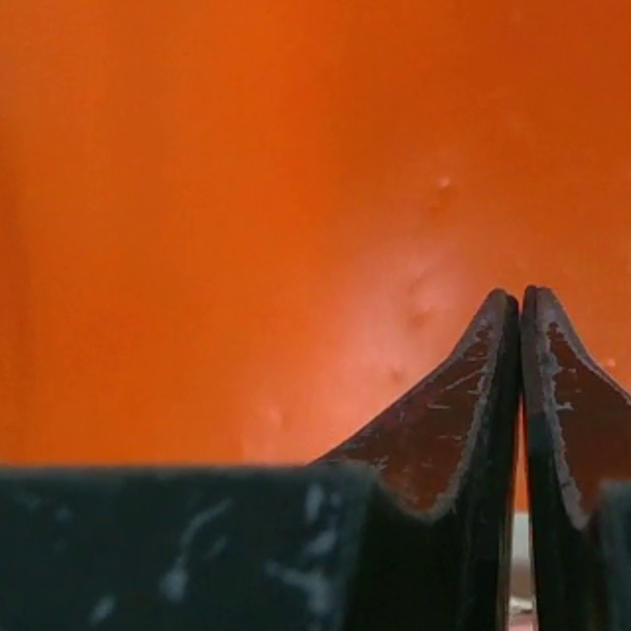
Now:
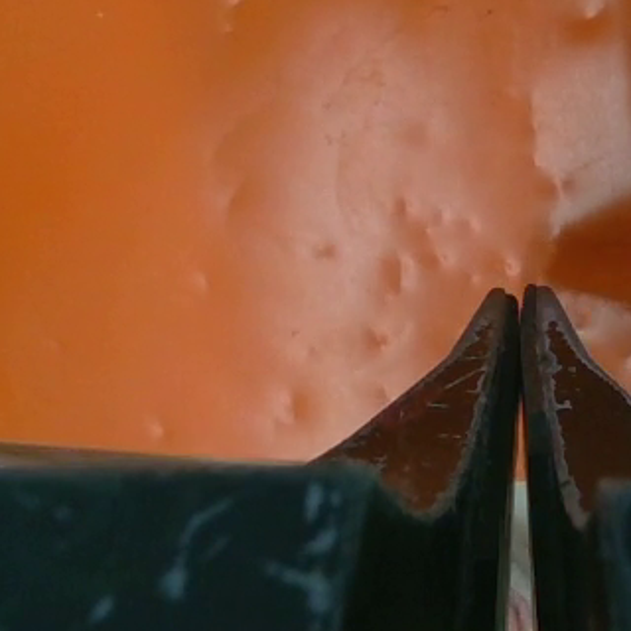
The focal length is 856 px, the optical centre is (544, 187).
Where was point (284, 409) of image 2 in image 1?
hidden
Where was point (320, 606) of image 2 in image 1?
on the gripper
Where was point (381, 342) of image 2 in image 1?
hidden
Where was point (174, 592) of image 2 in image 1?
on the gripper
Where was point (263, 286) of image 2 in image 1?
hidden
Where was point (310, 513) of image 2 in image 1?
on the gripper
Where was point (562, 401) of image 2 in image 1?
on the gripper
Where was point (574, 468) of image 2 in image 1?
on the gripper
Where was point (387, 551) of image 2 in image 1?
on the gripper
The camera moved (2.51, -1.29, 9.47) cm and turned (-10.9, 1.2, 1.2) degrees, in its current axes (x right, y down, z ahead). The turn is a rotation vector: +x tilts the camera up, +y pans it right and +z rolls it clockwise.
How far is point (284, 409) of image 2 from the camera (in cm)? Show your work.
In image 1: hidden, so can't triangulate
Depth by eye ≈ 18.2 cm
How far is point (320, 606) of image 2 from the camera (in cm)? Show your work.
In image 1: it moves with the camera, so can't triangulate
Depth by eye ≈ 3.1 cm
